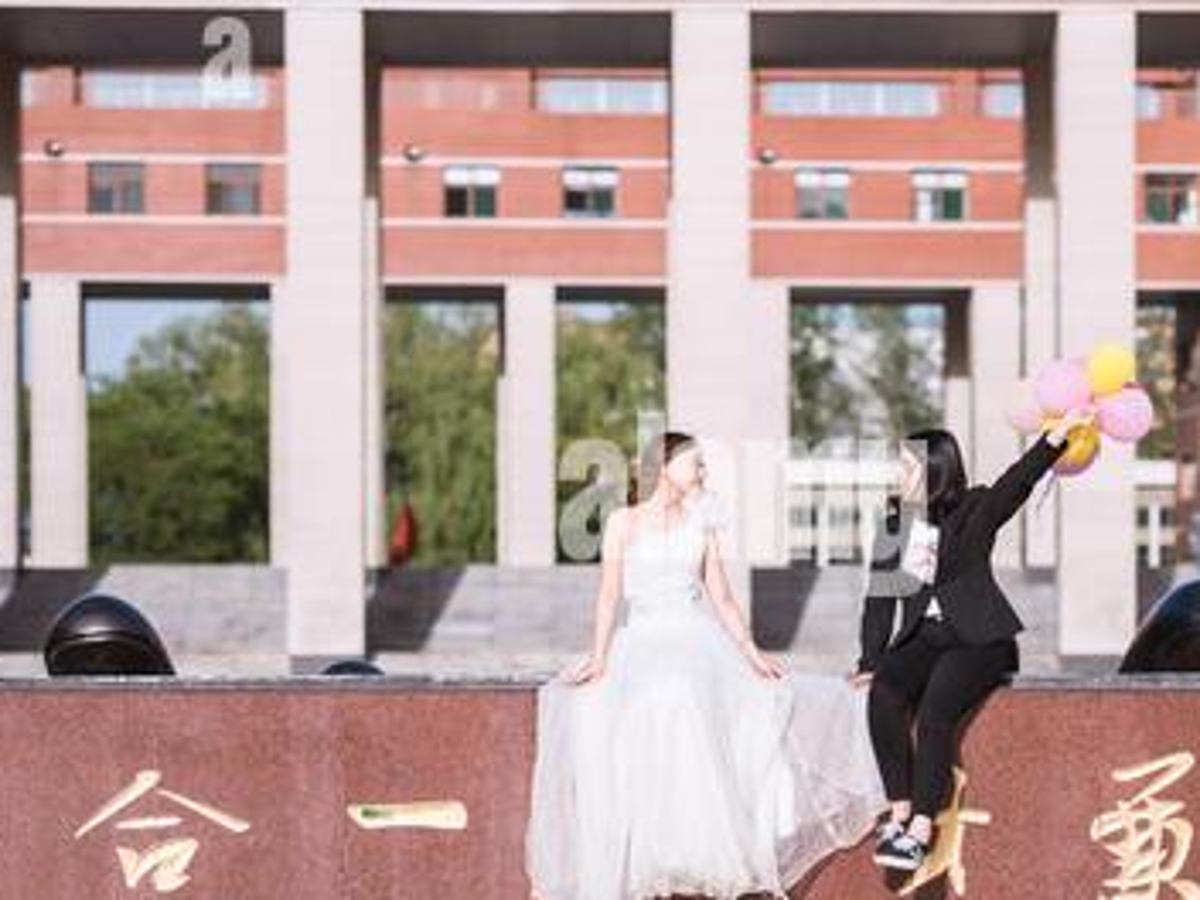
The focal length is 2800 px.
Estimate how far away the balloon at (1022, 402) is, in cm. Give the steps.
Opposite edges: (1021, 379), (1028, 433)
True size ≈ 22.2 cm
Size in the image = √((1028 - 1021)² + (433 - 379)²) = 54 px
Depth = focal length × true size / size in the image = 2800 × 22.2 / 54 = 1151.1 cm
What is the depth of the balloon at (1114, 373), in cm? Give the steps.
Opposite edges: (1110, 343), (1110, 395)
True size ≈ 20.7 cm
Size in the image = 395 - 343 = 52 px
Depth = focal length × true size / size in the image = 2800 × 20.7 / 52 = 1114.6 cm
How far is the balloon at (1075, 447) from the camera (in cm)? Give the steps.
Opposite edges: (1091, 424), (1070, 476)
True size ≈ 22.3 cm
Size in the image = √((1091 - 1070)² + (476 - 424)²) = 56 px
Depth = focal length × true size / size in the image = 2800 × 22.3 / 56 = 1115.0 cm
